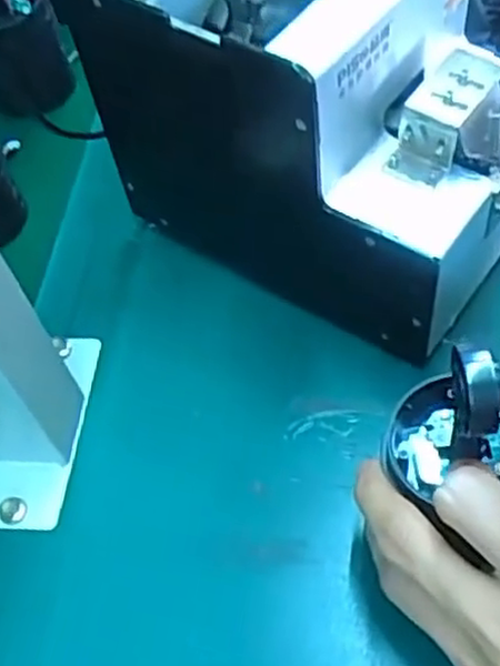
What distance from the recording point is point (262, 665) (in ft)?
1.270

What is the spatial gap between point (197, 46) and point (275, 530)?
0.788ft

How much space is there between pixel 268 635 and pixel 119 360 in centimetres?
15.9

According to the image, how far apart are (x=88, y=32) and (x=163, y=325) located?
0.142m

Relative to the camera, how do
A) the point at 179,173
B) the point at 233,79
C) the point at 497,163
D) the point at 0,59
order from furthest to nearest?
the point at 0,59 > the point at 179,173 > the point at 497,163 > the point at 233,79

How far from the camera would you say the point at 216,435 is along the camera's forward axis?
0.415 metres

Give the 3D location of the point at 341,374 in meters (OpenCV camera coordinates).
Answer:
(0.046, 0.021, 0.397)

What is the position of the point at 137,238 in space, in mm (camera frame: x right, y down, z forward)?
(-61, -51, 436)

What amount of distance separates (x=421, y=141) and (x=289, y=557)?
0.219 m

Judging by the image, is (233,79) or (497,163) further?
(497,163)

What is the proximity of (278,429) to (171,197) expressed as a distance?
0.130 meters

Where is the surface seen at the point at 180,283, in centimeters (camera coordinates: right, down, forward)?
(-3.5, -2.5, 40.7)

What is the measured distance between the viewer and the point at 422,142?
0.327 meters

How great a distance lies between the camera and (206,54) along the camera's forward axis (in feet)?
0.996

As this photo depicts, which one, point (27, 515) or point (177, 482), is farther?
point (177, 482)

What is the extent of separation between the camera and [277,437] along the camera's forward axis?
413mm

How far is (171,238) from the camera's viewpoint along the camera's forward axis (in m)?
0.429

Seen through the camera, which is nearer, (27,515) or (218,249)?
(27,515)

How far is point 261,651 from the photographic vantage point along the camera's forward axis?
0.392 metres

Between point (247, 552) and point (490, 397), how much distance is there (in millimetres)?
211

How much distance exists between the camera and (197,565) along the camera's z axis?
1.336ft

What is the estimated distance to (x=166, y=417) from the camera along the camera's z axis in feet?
1.360

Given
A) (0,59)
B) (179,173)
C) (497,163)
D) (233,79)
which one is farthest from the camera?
(0,59)
